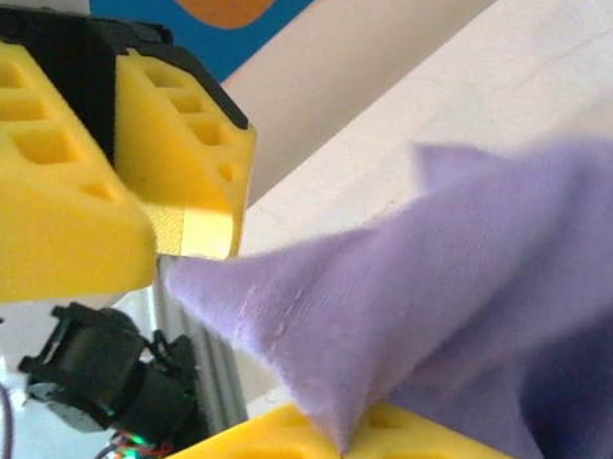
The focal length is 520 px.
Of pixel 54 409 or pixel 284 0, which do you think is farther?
pixel 284 0

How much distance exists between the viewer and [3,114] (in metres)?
0.11

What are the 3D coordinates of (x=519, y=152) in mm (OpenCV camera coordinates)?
(189, -68, 446)

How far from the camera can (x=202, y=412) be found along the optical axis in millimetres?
483

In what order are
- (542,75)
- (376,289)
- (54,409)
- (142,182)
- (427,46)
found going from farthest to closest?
(427,46) → (542,75) → (54,409) → (142,182) → (376,289)

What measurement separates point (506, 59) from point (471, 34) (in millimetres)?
100

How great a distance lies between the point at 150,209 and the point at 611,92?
42.4 centimetres

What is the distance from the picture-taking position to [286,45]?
0.68 m

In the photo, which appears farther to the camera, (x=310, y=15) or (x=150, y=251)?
(x=310, y=15)

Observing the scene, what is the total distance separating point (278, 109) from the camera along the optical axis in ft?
2.35

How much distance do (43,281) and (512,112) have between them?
0.47 metres

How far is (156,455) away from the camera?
0.47 meters

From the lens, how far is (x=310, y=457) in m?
0.07

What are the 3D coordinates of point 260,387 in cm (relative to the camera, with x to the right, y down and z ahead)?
(-4.0, 14.0, 46.0)

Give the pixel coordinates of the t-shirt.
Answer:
(551, 289)

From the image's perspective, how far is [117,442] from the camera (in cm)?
48.1

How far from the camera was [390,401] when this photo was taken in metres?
0.09

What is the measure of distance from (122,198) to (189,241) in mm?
34
